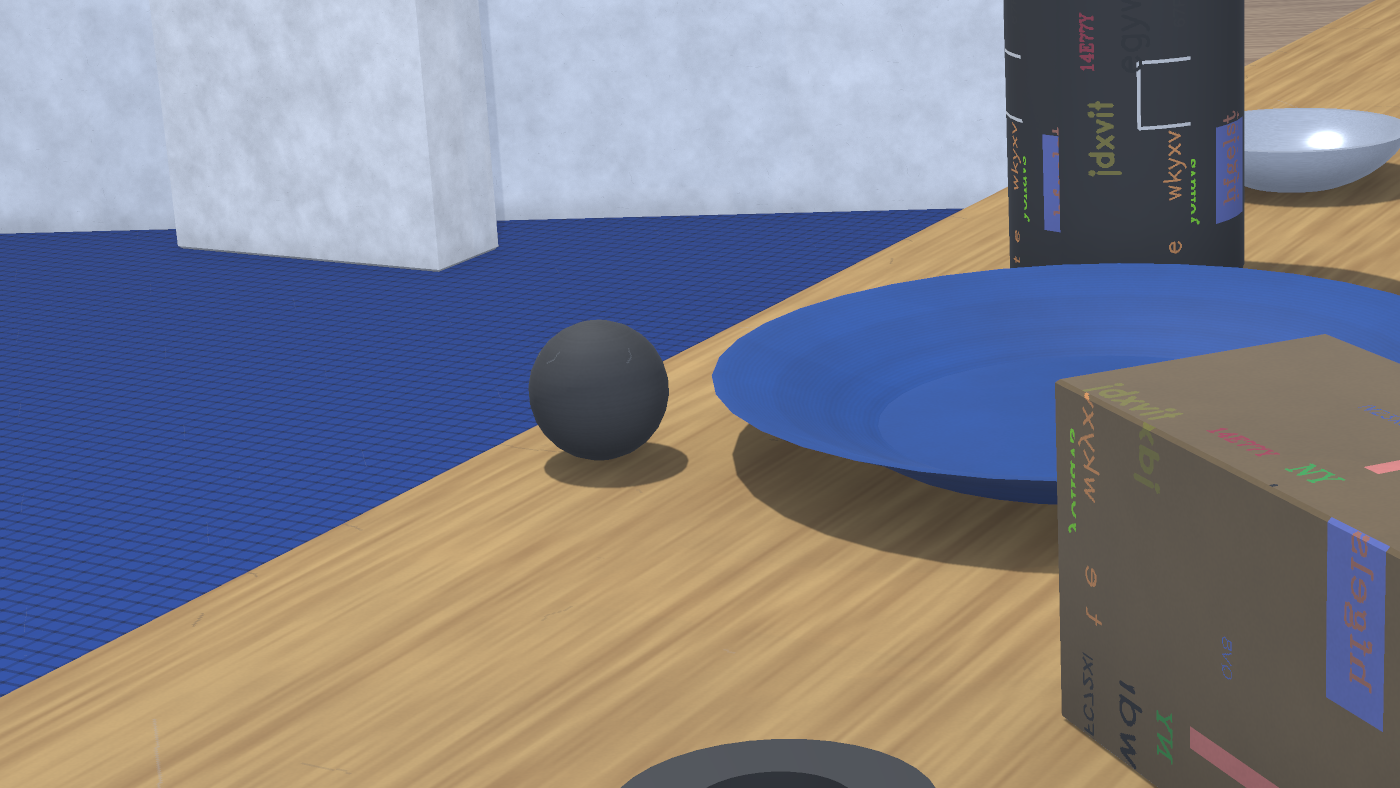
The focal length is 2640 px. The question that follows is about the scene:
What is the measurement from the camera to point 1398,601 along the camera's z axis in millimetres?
437

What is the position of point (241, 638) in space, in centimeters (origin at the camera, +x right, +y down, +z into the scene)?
(-11.0, 5.9, 63.7)

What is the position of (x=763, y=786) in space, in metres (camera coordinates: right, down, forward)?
(0.012, 0.075, 0.503)

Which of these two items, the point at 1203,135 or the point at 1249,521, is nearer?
the point at 1249,521

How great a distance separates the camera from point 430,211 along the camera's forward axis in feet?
12.12

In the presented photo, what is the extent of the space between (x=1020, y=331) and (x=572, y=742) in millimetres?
302

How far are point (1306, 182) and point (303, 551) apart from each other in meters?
0.48

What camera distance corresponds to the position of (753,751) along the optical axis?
0.51 m

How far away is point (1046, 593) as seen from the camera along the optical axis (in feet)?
2.08

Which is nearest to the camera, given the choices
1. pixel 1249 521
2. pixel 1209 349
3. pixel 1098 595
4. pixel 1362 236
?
pixel 1249 521

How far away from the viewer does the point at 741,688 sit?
590mm

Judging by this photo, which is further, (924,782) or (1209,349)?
(1209,349)

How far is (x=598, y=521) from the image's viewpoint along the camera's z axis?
704mm

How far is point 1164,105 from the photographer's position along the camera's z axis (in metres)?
0.85

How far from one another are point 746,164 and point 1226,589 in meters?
3.47

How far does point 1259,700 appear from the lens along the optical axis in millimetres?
485

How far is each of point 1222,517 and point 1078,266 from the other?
36.9 cm

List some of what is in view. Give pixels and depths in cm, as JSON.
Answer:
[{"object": "plate", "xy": [1006, 356], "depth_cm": 81.3}, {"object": "bowl", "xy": [1315, 136], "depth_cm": 107.2}]
